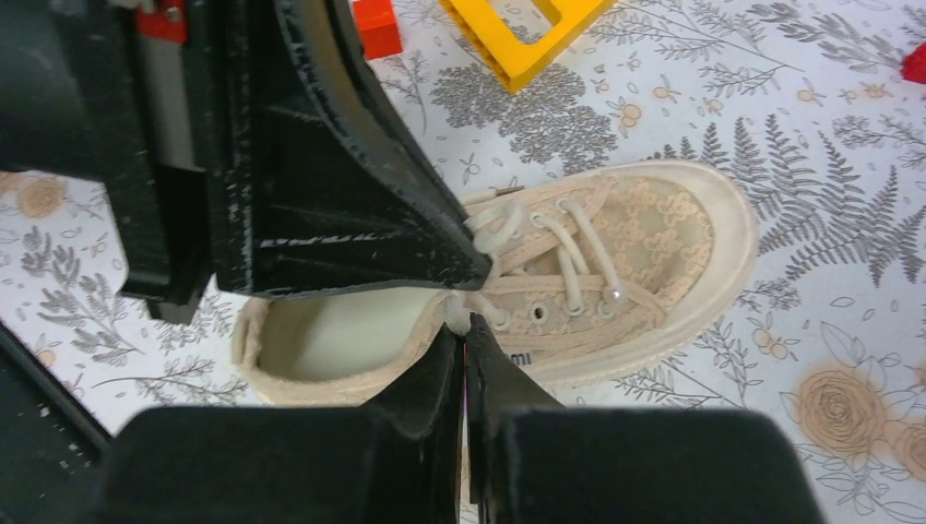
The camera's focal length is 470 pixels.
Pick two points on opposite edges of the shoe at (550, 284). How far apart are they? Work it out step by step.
Actual size ≈ 22.1 cm
Opposite edges: (233, 348), (756, 243)
Size in the image = sqrt((756 - 233)^2 + (348 - 243)^2) = 533 px
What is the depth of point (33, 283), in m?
0.270
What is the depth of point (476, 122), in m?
0.293
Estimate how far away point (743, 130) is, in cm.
28.4
